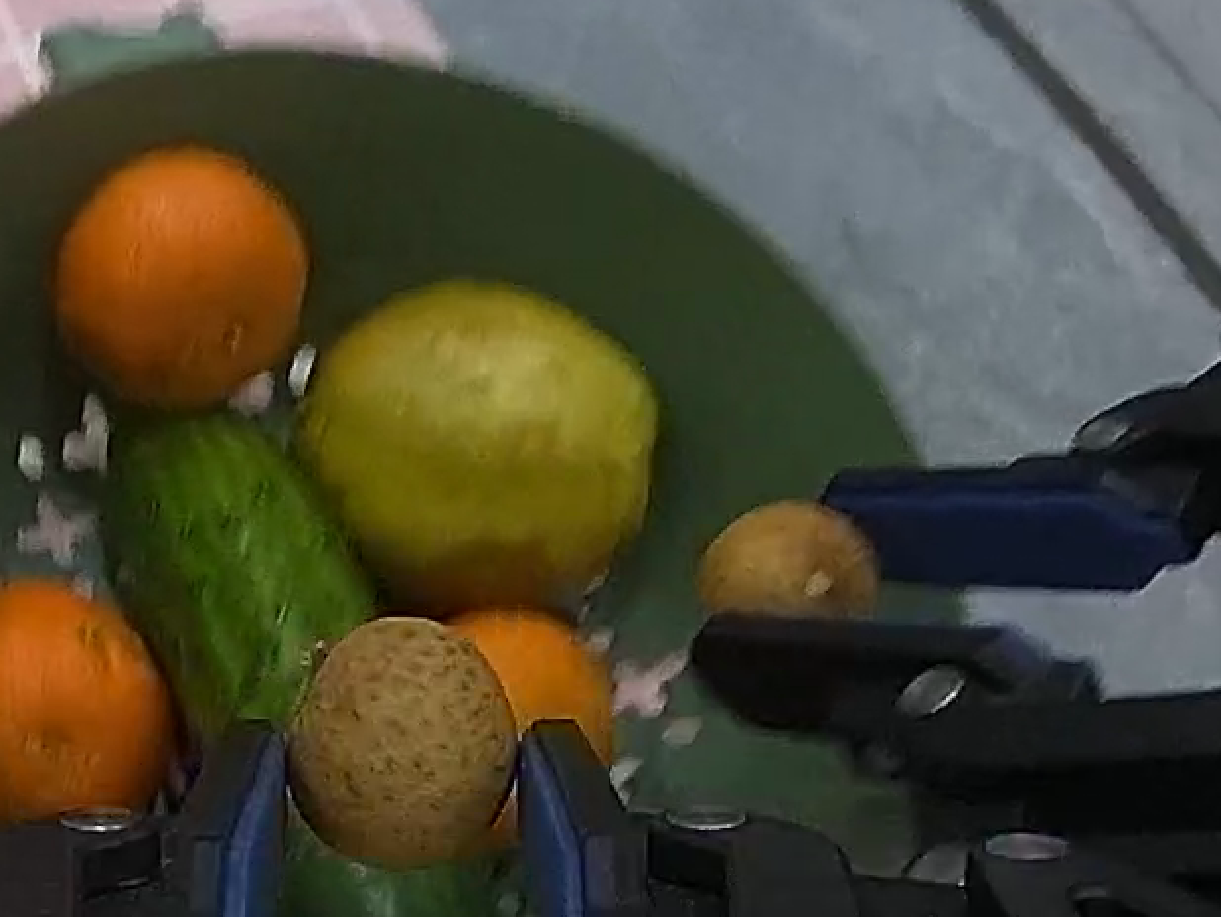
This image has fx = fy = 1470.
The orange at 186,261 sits 25.2 cm from the camera.
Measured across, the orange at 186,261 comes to 4.5 cm.
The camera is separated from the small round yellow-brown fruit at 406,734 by 14.6 cm.
